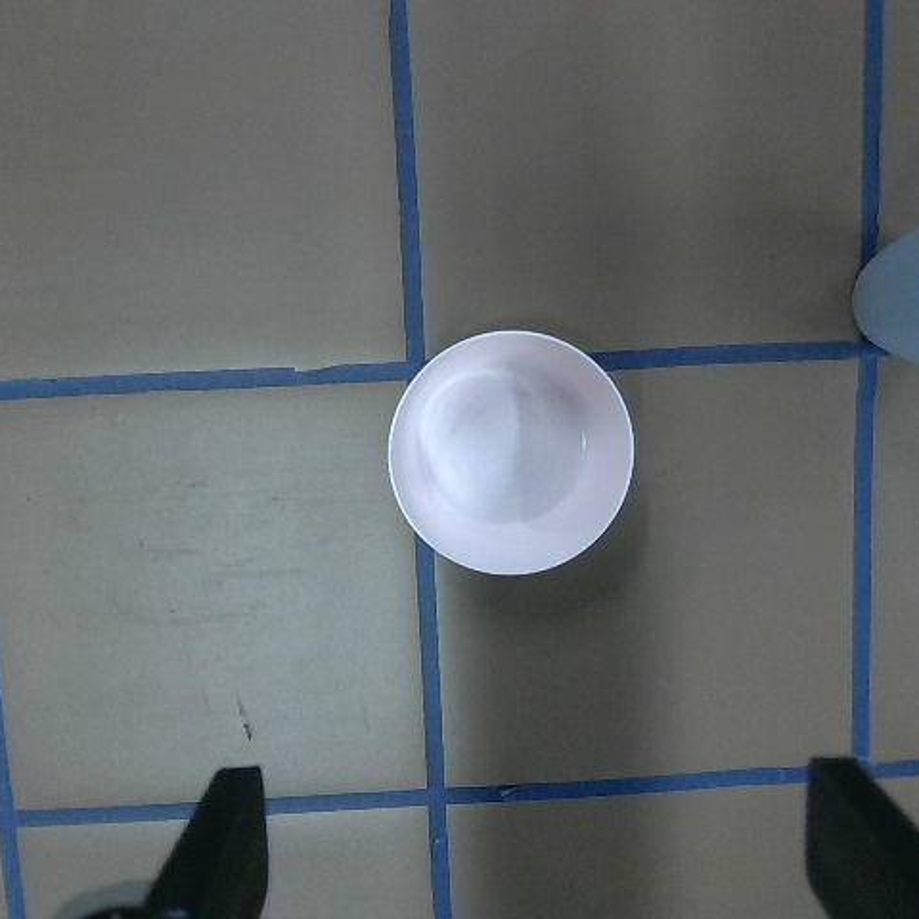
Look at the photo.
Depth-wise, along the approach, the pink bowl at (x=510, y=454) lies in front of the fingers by 0.320 metres.
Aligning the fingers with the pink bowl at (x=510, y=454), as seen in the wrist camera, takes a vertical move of 0.026 metres up.
